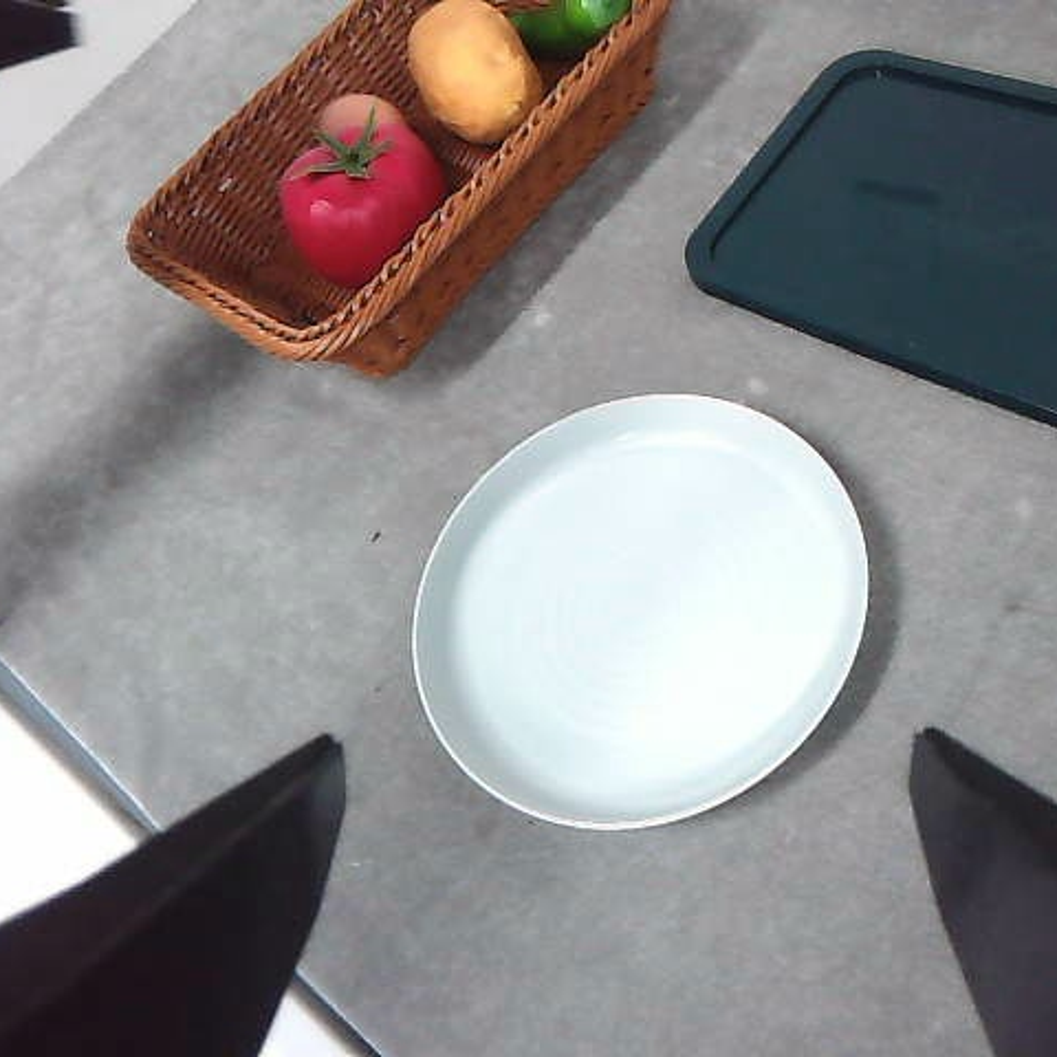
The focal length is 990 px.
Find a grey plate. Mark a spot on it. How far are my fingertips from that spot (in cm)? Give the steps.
Where the fingertips would meet: pixel (635, 764), depth ≈ 12.3 cm
Grey plate: pixel (646, 606), depth ≈ 39.8 cm
Ahead = object depth - fingertip depth = 39.8 - 12.3 = 27.5 cm
Right of the fingertips ≈ 0.7 cm
Down from the fingertips ≈ 0.3 cm
Total distance = √(ahead² + right² + down²) = √(27.5² + 0.7² + 0.3²) = 27.5 cm
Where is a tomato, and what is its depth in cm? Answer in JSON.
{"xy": [360, 190], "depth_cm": 47.6}
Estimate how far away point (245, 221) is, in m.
0.561
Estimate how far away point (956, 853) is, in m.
0.107
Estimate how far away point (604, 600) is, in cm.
40.5
